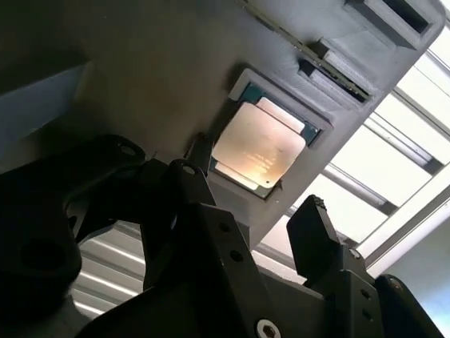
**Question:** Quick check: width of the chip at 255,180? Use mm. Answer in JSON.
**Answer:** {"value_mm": 42}

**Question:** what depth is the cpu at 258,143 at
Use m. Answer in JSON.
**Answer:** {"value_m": 0.172}

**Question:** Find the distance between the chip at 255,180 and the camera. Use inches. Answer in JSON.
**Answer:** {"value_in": 7.3}

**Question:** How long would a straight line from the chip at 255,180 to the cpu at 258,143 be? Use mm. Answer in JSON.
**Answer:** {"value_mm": 23}

